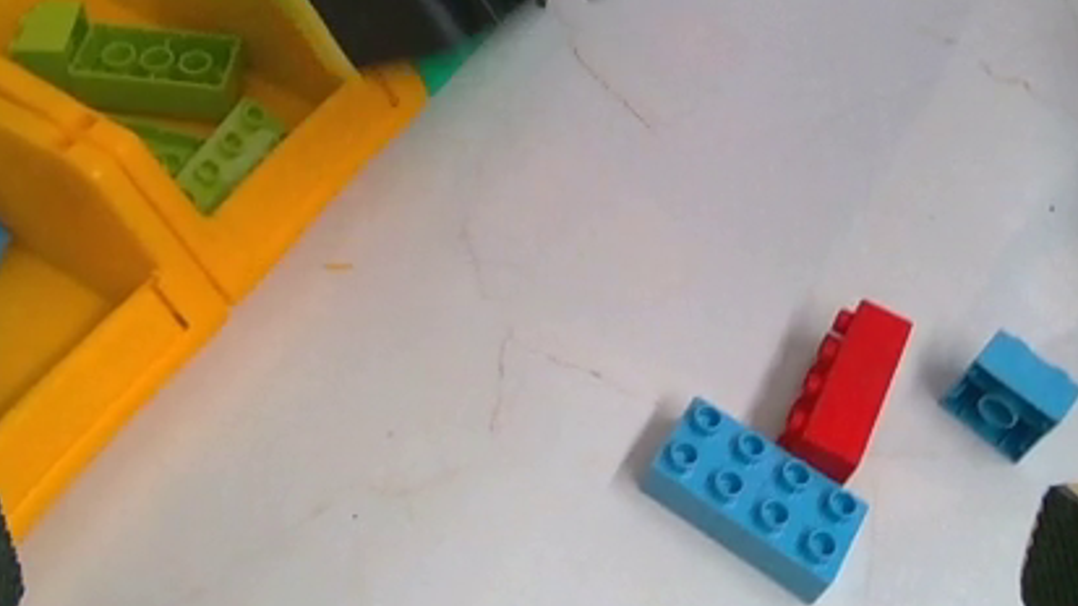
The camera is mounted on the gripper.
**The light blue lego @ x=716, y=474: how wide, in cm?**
3.4 centimetres.

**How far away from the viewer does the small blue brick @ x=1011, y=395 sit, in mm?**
346 millimetres.

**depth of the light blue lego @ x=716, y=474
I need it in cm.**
31.8 centimetres.

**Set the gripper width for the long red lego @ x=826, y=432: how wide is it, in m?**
0.024 metres.

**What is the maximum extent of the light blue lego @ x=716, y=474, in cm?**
6.1 centimetres.

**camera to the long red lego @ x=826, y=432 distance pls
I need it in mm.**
322 millimetres.

